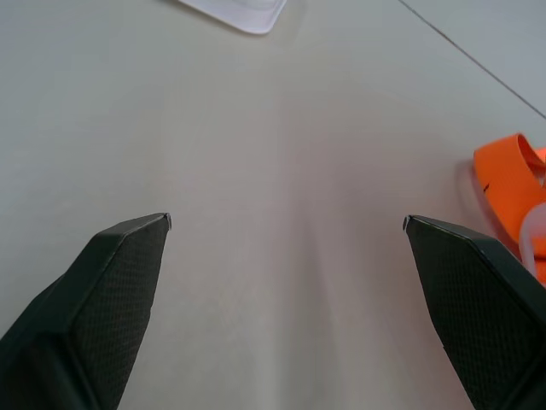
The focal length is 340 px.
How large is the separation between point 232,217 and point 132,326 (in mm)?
76

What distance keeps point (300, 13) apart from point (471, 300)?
0.226 m

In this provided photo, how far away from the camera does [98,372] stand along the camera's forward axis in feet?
0.196

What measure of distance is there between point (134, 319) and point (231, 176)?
9.1 centimetres

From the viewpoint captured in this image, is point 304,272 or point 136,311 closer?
point 136,311

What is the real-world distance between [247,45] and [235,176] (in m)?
0.094

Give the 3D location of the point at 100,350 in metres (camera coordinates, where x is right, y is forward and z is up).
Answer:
(-0.030, 0.060, -0.026)

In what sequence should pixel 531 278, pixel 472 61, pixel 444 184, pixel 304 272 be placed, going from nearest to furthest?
pixel 531 278
pixel 304 272
pixel 444 184
pixel 472 61

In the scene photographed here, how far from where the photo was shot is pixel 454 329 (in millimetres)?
74

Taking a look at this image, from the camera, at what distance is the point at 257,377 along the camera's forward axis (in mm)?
113

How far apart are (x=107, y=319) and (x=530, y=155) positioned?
0.208 meters

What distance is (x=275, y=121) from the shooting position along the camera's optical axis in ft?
0.594

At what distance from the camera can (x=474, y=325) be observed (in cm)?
6.7

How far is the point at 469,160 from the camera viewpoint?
0.683 feet

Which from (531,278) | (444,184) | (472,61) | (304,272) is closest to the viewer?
(531,278)

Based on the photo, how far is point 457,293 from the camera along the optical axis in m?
0.073

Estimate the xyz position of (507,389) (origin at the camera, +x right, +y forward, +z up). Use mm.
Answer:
(42, 59, -33)

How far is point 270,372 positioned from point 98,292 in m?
0.075

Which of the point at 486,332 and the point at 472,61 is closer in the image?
the point at 486,332

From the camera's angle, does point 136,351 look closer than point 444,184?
Yes

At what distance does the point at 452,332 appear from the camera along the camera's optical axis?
0.245ft

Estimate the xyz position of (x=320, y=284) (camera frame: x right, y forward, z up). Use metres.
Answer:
(0.021, 0.137, -0.032)

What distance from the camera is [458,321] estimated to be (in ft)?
0.238
